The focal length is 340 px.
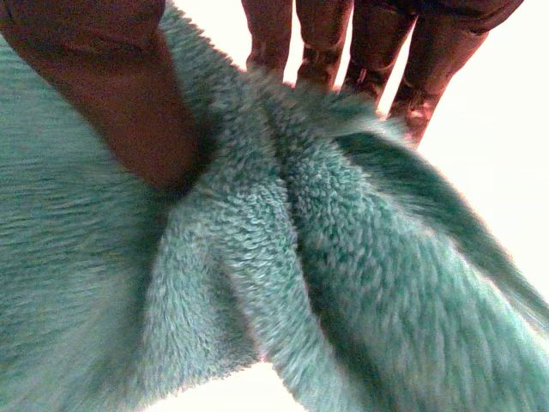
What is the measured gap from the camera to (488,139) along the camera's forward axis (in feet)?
1.505

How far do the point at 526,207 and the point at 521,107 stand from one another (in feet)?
0.430

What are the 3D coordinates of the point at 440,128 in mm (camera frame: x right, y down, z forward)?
(246, -109, 488)

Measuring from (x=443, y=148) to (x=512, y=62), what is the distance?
132mm

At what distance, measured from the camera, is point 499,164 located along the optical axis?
45.6 cm

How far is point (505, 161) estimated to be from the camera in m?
0.452

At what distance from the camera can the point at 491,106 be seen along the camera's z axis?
0.452m

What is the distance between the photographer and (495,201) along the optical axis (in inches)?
18.34

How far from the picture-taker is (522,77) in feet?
1.407

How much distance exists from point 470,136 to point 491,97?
0.180ft

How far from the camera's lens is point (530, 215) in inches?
17.58

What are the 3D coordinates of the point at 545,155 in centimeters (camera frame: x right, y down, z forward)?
(35.2, -6.1, 42.8)

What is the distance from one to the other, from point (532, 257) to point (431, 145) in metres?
0.202

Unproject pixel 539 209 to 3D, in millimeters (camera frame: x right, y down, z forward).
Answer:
(353, 9, 441)

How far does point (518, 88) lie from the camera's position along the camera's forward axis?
1.421 ft

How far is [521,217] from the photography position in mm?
452

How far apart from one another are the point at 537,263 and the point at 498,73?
10.24 inches
